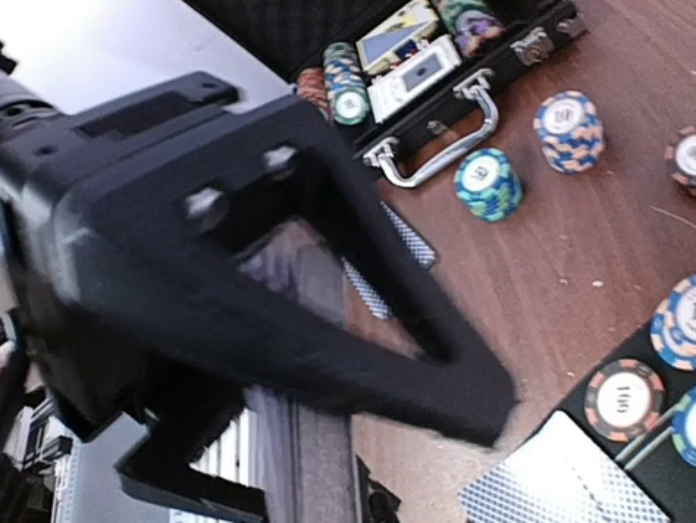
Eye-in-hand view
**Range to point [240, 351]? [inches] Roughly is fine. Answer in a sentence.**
The estimated depth of point [240, 351] from the camera is 3 inches.

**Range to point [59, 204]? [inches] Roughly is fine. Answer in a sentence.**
The estimated depth of point [59, 204] from the camera is 3 inches.

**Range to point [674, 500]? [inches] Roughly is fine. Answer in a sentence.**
The estimated depth of point [674, 500] from the camera is 7 inches.

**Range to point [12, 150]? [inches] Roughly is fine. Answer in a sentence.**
The estimated depth of point [12, 150] from the camera is 3 inches.

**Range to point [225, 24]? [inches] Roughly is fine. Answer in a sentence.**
The estimated depth of point [225, 24] from the camera is 20 inches.

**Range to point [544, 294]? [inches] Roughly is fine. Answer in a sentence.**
The estimated depth of point [544, 294] from the camera is 11 inches.

